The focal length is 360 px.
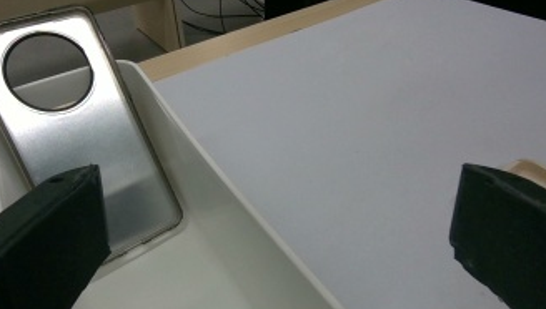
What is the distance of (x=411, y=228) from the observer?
0.261 m

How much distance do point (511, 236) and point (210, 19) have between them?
224.9 cm

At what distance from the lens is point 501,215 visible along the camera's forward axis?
0.081m

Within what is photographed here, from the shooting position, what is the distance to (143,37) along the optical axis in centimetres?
202.7

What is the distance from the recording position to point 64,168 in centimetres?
22.3

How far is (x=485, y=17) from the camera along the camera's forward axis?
53.5cm

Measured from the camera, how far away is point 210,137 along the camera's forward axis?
1.095 feet

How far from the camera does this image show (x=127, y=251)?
23.9 cm

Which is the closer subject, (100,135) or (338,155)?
(100,135)

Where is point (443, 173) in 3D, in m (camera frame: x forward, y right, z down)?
(0.302, 0.138, 0.015)

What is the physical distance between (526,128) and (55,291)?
39.7 centimetres

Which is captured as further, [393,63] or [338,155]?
[393,63]

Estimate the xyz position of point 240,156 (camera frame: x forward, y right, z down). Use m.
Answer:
(0.314, -0.029, 0.002)

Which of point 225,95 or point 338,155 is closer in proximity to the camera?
point 338,155

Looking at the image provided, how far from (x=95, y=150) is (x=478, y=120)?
33.8 centimetres

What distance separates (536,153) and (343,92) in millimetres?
178

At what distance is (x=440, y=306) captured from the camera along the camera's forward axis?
219mm
